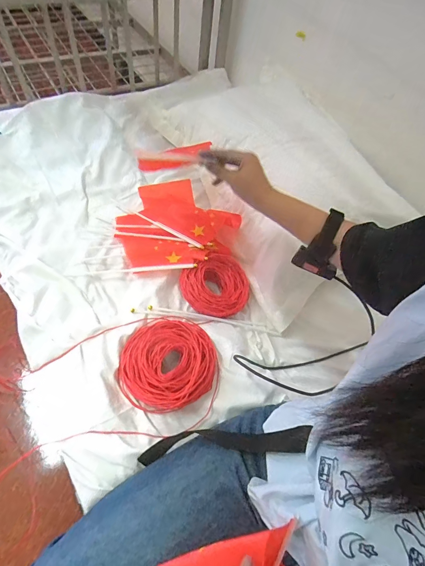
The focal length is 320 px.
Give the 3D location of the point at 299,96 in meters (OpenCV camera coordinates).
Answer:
(0.244, -0.525, 0.889)

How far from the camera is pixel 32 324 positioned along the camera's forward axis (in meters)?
0.589

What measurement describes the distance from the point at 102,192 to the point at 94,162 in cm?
10.1

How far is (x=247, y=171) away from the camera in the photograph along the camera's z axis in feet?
1.573

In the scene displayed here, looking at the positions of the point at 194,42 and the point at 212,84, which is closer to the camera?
the point at 194,42

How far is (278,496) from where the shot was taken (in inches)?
13.88

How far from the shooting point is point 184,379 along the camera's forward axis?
1.748ft

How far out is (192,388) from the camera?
52.7 cm

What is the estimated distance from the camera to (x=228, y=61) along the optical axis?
111.6cm

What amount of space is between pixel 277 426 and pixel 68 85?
1.246 meters

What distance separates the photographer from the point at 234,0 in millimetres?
919

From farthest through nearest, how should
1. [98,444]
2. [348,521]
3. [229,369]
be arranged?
[229,369] > [98,444] > [348,521]

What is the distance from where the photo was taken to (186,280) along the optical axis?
0.642 m

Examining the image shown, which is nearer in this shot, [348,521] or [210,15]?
[348,521]

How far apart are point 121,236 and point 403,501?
2.079 feet

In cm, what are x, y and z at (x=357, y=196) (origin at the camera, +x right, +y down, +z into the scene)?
(30.8, -18.4, 66.9)

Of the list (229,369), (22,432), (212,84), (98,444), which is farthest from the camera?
(212,84)

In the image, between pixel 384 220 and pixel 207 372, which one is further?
pixel 384 220

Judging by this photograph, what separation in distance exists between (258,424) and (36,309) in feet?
1.487

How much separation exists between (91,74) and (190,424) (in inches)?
51.15

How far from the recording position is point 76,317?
1.962 ft

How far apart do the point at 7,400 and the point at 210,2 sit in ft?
4.497

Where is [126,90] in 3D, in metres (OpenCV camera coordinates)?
(-0.288, -0.649, 1.061)
